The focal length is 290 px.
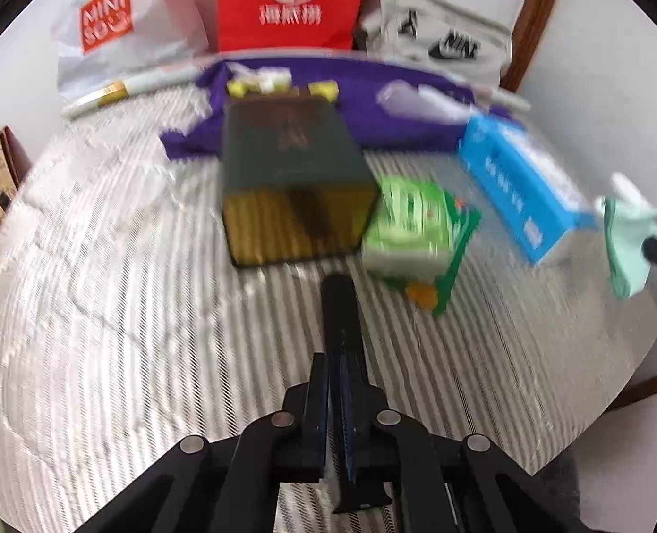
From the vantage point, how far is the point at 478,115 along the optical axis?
23.9cm

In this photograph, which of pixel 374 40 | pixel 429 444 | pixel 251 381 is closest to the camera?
pixel 429 444

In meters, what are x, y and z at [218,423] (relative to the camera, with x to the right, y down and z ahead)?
(-0.055, 0.076, 0.121)

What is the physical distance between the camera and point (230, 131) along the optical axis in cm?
15.1

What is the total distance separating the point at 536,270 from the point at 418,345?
0.486 ft

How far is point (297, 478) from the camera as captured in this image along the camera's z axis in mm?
60

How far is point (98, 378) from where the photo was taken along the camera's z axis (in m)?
0.12

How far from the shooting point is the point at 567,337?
177 mm

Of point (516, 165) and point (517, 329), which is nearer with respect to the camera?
point (517, 329)

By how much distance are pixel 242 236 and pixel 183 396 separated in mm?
89

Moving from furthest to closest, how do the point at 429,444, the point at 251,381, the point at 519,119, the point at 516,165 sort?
the point at 519,119, the point at 516,165, the point at 251,381, the point at 429,444

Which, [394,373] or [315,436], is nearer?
[315,436]

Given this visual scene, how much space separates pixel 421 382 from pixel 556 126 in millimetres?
770

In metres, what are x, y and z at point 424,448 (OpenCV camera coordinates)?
(0.025, 0.048, 0.062)

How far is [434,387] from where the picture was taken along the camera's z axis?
0.14 meters

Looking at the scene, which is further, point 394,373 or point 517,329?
point 517,329

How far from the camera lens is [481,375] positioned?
152 mm

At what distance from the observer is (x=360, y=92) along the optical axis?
0.33 m

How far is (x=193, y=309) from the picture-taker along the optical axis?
0.15m

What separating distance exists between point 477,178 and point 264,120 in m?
0.22

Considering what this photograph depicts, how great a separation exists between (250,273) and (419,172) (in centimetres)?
18.3

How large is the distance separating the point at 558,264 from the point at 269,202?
272 mm

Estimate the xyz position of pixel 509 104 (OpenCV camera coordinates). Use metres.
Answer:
(0.386, -0.359, 0.464)
